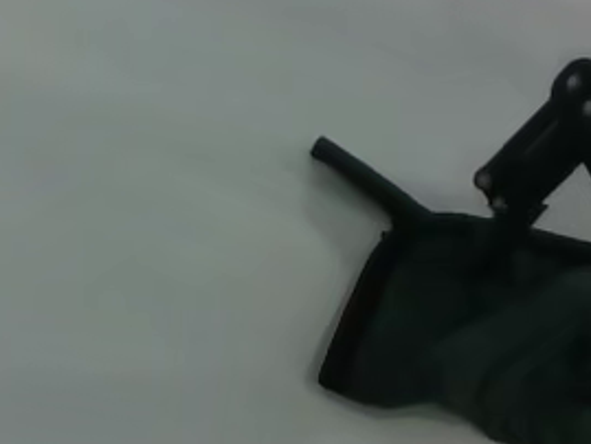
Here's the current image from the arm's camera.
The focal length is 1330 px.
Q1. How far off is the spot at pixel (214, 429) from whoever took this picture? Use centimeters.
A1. 41.0cm

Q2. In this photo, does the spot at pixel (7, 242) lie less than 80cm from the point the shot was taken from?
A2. yep

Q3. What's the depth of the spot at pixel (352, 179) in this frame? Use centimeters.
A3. 50.7cm

